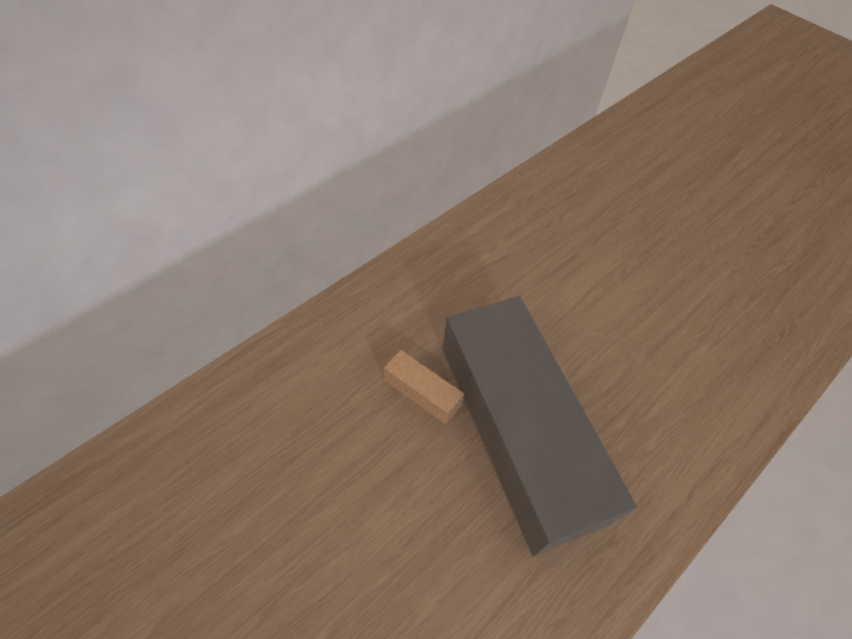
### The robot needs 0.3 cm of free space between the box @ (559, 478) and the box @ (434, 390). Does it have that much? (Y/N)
Y.

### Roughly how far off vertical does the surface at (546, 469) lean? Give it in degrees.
Approx. 90°.

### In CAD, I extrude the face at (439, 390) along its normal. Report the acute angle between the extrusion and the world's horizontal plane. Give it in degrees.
Approx. 90°.

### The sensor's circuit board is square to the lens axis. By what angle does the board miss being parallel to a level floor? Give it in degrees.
Approx. 33°.

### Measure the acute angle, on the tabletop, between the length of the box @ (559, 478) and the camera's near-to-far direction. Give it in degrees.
Approx. 23°.

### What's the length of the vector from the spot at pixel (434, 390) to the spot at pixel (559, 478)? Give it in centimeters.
Approx. 16.4 cm.

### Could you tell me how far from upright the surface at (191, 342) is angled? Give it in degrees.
Approx. 0°.

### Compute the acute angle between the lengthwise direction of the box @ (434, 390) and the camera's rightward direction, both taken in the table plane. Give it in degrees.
Approx. 37°.

